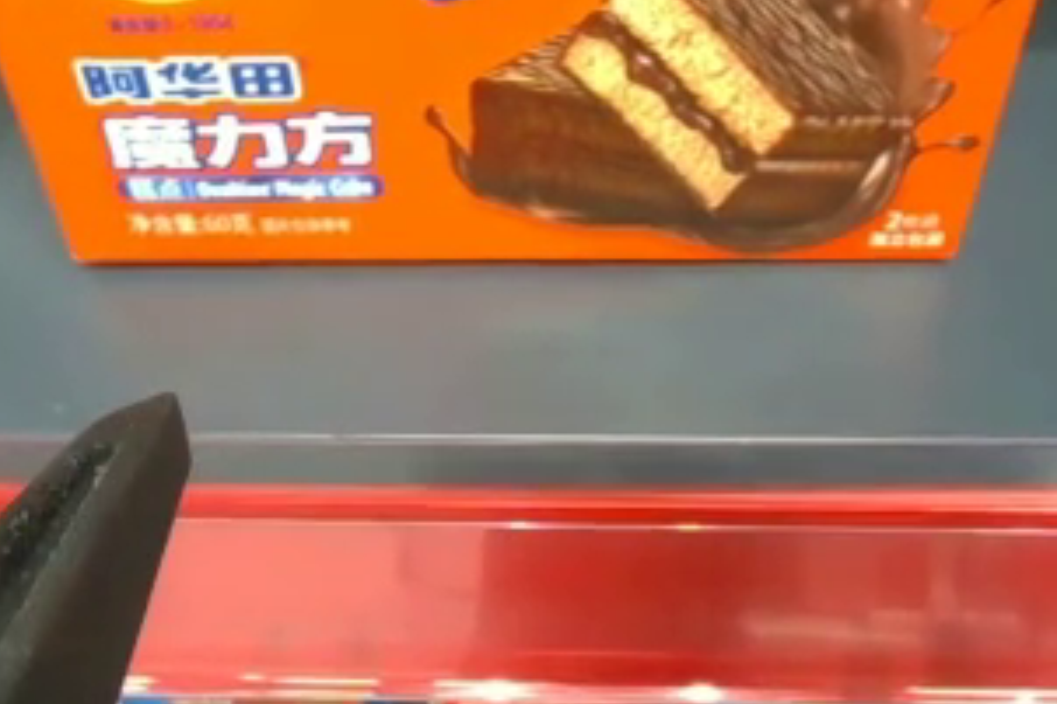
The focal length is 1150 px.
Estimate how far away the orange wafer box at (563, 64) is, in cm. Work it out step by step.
Actual span ~ 18.1 cm
Edge pixels: (1, 64), (1013, 64)
Apparent span = 1013 - 1 = 1012 px
Depth = focal length * actual span / apparent span = 1150 * 18.1 / 1012 = 20.6 cm
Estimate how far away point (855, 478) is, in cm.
18.8
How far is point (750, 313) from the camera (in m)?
0.217
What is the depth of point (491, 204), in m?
0.220
